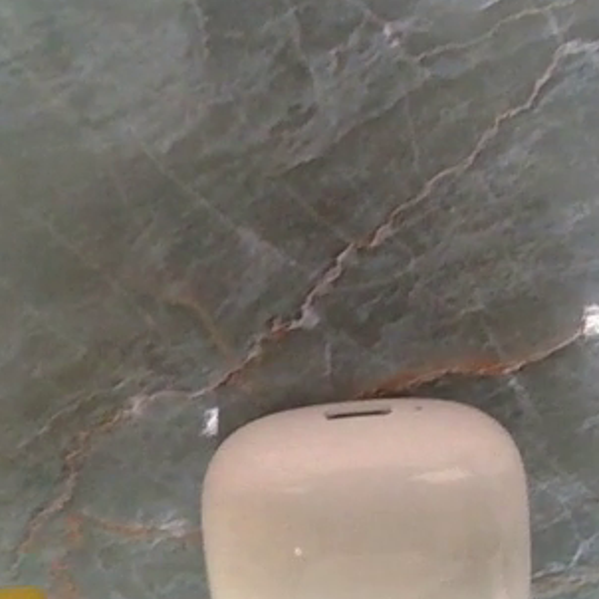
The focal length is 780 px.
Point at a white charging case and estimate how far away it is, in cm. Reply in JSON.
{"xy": [365, 524], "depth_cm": 10.0}
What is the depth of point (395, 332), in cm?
11.1
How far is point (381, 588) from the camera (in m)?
0.101
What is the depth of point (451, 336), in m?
0.112
